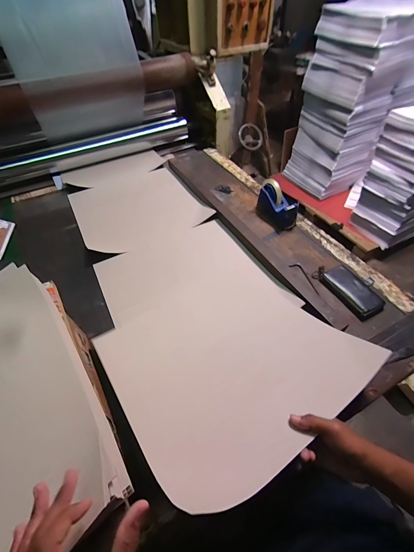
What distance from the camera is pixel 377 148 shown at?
5.604 feet

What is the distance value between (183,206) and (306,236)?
1.467ft

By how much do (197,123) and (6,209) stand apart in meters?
0.990

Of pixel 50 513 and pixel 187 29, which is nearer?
pixel 50 513

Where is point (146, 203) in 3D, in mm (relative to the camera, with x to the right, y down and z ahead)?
(-230, -278, 1015)

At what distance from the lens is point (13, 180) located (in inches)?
44.86

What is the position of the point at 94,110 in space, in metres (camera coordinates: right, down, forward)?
(-0.464, -0.685, 1.098)

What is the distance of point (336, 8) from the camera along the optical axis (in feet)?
5.005

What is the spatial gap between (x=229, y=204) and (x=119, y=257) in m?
0.467

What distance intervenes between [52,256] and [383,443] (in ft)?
5.217

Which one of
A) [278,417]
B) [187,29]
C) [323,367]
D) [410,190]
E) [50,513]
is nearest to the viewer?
[50,513]

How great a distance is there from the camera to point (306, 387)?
64.0cm

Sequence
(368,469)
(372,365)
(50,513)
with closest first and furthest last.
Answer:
(50,513)
(368,469)
(372,365)

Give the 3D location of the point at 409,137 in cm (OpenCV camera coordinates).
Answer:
(112.5, -77.0, 147.5)

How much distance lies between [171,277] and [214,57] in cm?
99.1

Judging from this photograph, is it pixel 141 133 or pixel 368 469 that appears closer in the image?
pixel 368 469

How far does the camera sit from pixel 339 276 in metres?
0.733

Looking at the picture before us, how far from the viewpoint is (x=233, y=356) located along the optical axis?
29.43 inches

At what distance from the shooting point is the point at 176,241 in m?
0.862

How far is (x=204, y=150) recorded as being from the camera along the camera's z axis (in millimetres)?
1342

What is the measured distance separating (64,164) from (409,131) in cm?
180.5

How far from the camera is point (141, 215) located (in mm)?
961
